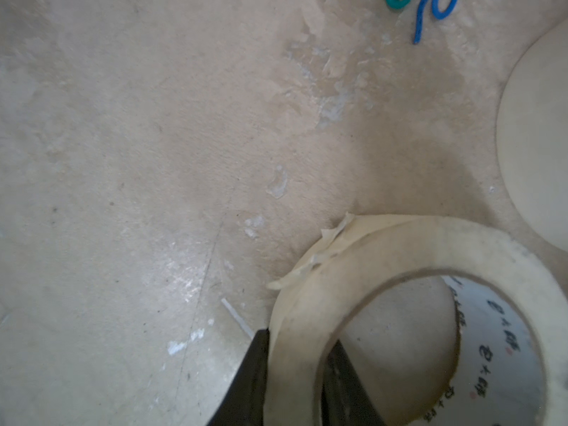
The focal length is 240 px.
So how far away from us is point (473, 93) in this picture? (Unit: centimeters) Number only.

11.4

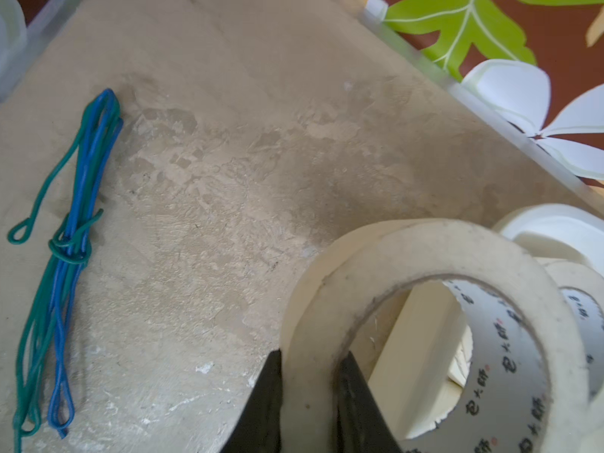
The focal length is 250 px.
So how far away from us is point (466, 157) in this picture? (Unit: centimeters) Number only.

25.6

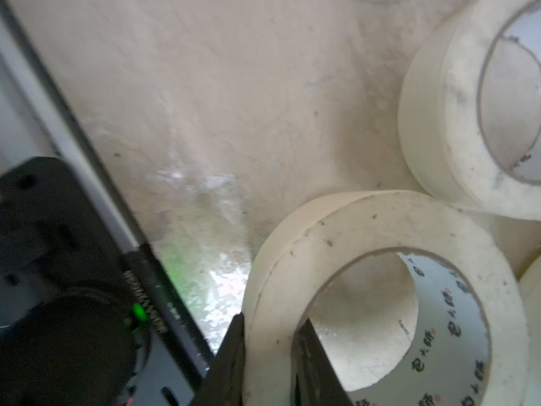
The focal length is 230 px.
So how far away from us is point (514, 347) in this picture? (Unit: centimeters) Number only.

8.8

